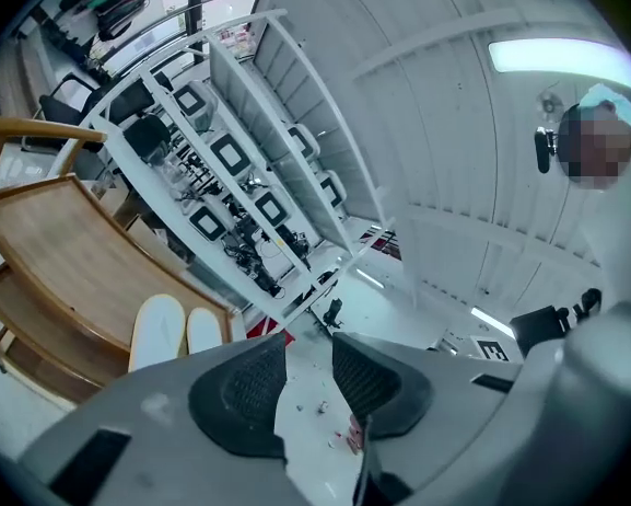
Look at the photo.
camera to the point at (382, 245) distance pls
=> It's roughly 5.08 meters from the lens.
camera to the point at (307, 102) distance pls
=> It's roughly 1.02 meters from the lens.
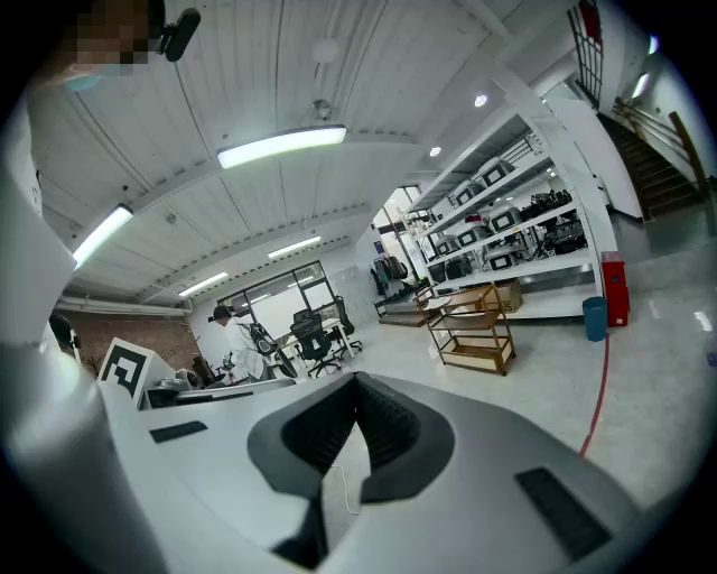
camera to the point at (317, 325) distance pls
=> It's roughly 2.70 meters from the lens.
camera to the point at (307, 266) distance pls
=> It's roughly 5.35 meters from the lens.
